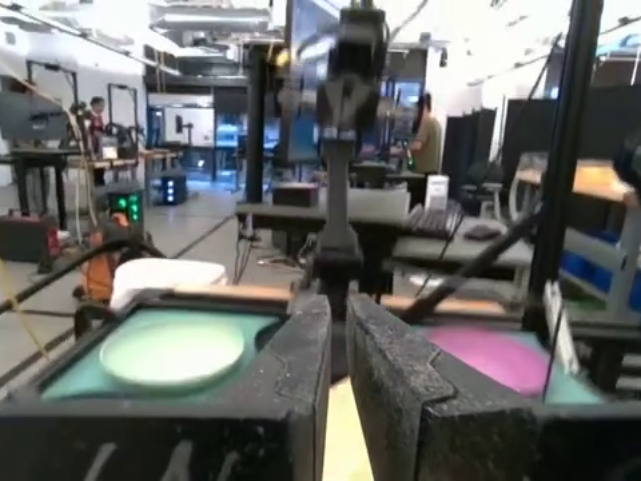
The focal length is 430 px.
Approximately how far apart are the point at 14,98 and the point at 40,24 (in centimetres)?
161.6

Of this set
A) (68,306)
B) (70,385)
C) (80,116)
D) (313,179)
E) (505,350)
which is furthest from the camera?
(80,116)

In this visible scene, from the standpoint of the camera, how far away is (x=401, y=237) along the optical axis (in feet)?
3.94

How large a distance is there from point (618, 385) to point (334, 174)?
623 mm

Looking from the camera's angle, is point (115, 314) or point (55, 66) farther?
point (55, 66)

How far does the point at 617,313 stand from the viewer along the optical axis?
6.833 feet

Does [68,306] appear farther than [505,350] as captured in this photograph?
Yes

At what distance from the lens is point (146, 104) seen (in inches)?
205.94

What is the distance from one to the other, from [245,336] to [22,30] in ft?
18.50

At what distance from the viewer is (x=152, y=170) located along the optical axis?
514.0cm

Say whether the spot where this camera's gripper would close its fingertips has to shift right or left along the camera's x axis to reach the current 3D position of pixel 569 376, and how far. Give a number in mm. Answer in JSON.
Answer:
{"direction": "right", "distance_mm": 353}

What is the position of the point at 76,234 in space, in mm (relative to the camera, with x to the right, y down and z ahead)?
(-2204, -54, 3778)

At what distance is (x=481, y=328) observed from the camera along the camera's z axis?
773 mm

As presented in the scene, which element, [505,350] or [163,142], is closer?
[505,350]

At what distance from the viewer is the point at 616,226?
230.7cm

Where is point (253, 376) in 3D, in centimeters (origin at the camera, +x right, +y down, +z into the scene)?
(-1.0, 2.1, 6.6)

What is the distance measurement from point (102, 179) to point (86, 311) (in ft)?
13.57

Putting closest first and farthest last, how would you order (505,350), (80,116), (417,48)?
(505,350) < (80,116) < (417,48)

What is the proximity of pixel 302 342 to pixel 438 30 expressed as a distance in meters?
5.69

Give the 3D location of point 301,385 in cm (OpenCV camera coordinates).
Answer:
(-0.3, 2.1, 6.3)

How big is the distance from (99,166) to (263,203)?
3566mm

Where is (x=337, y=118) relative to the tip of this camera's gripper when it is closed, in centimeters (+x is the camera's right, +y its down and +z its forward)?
(1.3, -15.7, 37.7)

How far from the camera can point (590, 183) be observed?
2.22 meters

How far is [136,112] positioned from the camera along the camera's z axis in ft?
16.80

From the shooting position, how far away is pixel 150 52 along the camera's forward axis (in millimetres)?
5280

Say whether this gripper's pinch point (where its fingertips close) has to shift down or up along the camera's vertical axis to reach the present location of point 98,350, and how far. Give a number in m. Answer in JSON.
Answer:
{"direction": "down", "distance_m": 0.146}

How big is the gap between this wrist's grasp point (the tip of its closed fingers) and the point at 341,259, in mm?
657
